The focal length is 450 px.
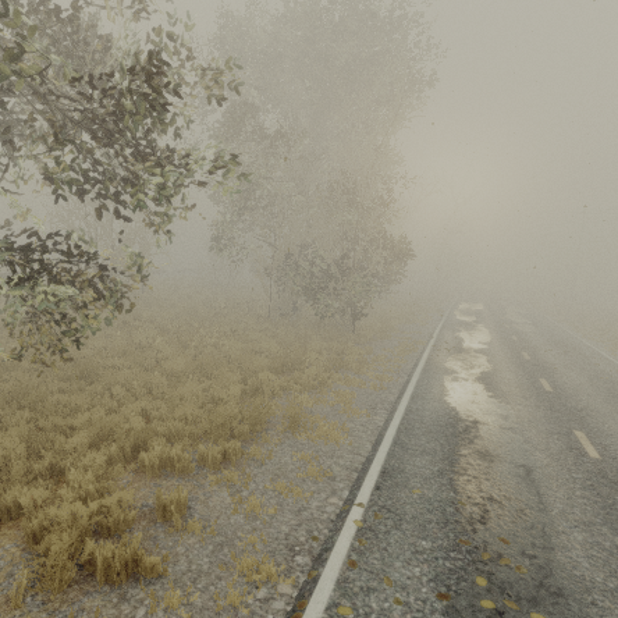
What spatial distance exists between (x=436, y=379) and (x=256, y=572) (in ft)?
33.0

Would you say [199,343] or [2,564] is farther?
[199,343]

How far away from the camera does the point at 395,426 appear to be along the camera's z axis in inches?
386

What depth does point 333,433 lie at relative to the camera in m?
9.02

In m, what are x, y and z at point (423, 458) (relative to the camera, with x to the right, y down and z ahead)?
(1.99, 2.66, 8.25)

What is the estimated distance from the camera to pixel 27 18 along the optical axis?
258 inches

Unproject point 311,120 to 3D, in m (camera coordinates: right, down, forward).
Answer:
(-0.01, -9.95, 23.47)

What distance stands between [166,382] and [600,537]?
881 cm

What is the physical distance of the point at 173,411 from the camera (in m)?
9.41

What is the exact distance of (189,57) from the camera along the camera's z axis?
23.5 ft

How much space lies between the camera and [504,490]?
7312 millimetres

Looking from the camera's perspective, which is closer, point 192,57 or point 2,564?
point 2,564

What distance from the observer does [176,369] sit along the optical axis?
11.6 meters

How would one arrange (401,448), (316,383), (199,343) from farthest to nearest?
(199,343), (316,383), (401,448)

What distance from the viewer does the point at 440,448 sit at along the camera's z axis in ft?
28.7

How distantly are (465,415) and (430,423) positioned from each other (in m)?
1.22

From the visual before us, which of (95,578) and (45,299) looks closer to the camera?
(95,578)

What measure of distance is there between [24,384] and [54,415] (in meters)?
1.54

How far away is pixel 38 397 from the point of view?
861cm

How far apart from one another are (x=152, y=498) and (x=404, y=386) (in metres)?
8.71

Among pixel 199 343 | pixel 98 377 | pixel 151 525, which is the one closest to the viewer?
pixel 151 525

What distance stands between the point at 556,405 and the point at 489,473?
551 cm
